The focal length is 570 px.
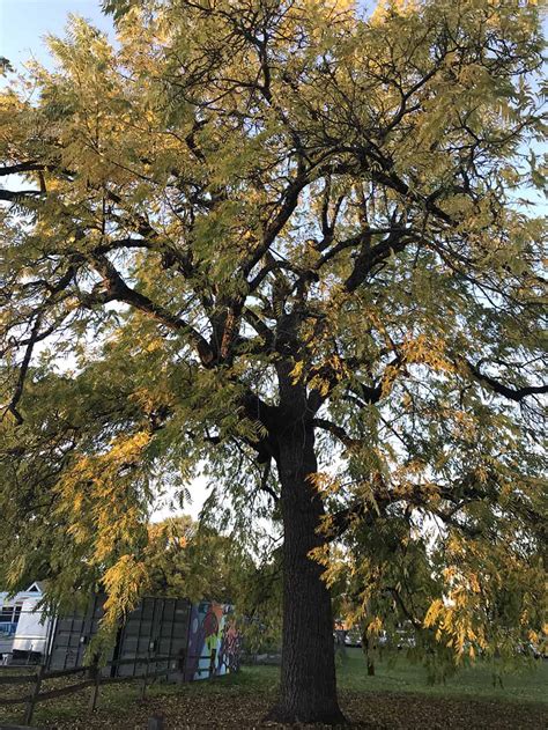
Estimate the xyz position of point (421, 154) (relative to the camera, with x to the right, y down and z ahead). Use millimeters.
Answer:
(1280, -1827, 4938)

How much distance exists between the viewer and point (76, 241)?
6621 mm

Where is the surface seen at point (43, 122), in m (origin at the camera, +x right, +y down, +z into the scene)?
(-2.50, -2.63, 6.16)

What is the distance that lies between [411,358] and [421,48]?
2.90 meters

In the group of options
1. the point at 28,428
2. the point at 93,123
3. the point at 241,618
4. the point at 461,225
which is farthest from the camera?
the point at 241,618

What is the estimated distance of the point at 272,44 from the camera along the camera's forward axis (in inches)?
238

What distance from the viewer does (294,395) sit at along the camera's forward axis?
30.3 ft

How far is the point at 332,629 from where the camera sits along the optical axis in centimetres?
836

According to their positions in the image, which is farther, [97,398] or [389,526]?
[97,398]

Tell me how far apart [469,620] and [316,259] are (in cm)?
498

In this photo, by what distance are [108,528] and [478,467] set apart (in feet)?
14.8

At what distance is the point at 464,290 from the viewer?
706 cm

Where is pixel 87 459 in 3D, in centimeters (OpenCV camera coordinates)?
(-255, 129, 776)

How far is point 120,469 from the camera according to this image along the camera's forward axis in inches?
312

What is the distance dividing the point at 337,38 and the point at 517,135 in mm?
1872

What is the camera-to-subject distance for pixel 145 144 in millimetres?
6781

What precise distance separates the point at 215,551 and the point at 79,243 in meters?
7.95

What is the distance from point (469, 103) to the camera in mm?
4305

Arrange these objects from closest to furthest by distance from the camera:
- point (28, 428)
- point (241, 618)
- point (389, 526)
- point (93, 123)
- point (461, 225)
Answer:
point (461, 225)
point (93, 123)
point (389, 526)
point (28, 428)
point (241, 618)

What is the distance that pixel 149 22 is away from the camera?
19.5 ft

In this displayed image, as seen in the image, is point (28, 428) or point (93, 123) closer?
point (93, 123)

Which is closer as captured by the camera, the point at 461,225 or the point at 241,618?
the point at 461,225

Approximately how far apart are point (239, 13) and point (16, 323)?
14.1 ft
